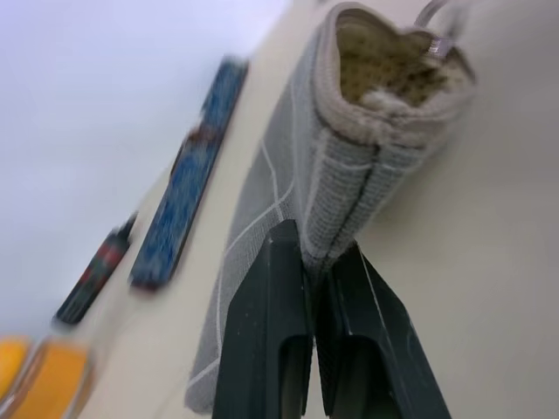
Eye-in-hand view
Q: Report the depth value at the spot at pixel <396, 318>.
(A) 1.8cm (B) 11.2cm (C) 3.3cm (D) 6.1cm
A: (D) 6.1cm
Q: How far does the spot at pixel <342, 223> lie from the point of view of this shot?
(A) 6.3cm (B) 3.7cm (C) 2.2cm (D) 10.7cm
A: (A) 6.3cm
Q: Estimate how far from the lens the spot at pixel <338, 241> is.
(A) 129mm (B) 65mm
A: (B) 65mm
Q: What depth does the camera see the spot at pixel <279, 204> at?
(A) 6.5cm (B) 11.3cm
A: (B) 11.3cm
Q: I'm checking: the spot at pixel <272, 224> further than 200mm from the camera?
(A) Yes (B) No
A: (B) No
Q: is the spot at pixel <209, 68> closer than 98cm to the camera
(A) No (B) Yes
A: (B) Yes
